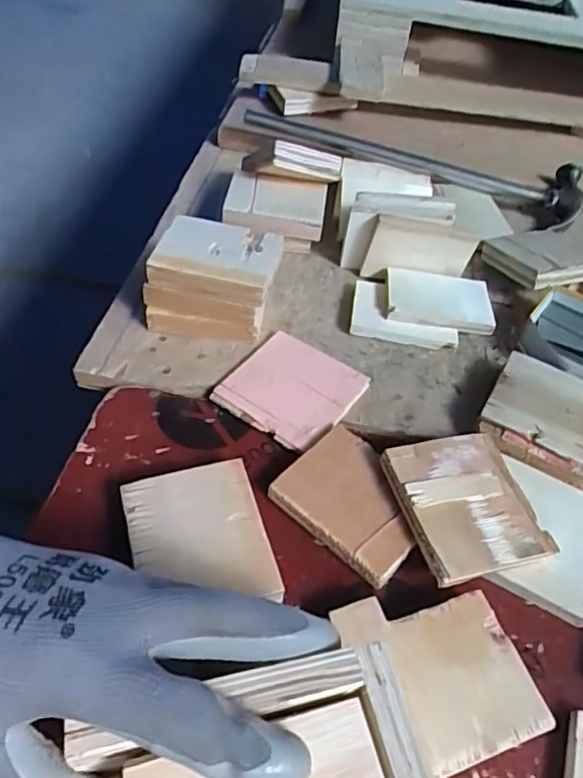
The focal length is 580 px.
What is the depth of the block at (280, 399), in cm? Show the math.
Endpoints: (244, 361), (342, 420)
Physical size ~ 8.7 cm
Size in the image = sqrt((342 - 244)**2 + (420 - 361)**2) = 114 px
Distance from the camera = focal length * physical size / size in the image = 580 * 8.7 / 114 = 44.3 cm
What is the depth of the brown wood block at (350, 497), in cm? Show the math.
Endpoints: (299, 458), (410, 553)
Physical size ~ 9.4 cm
Size in the image = sqrt((410 - 299)**2 + (553 - 458)**2) = 146 px
Distance from the camera = focal length * physical size / size in the image = 580 * 9.4 / 146 = 37.3 cm
